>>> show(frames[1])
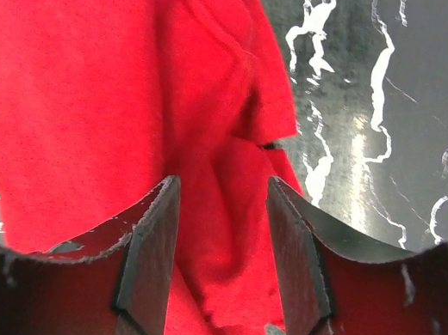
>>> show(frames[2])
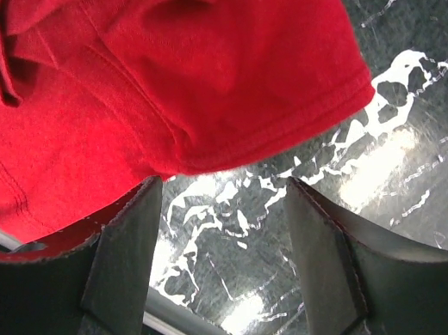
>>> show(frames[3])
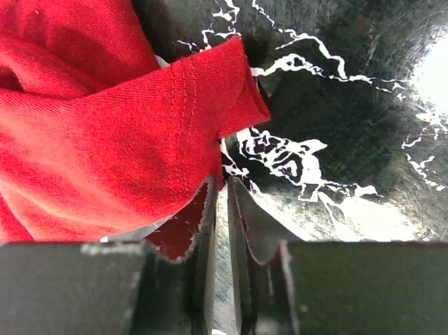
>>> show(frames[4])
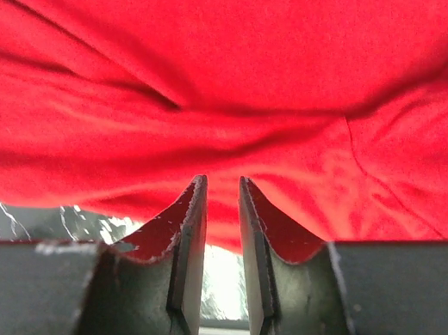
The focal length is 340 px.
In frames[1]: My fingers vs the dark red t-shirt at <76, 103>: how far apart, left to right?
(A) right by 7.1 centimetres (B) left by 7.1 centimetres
B

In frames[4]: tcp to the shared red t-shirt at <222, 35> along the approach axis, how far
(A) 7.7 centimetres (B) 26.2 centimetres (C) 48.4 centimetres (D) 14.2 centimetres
A

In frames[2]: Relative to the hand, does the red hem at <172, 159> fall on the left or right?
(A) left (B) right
A

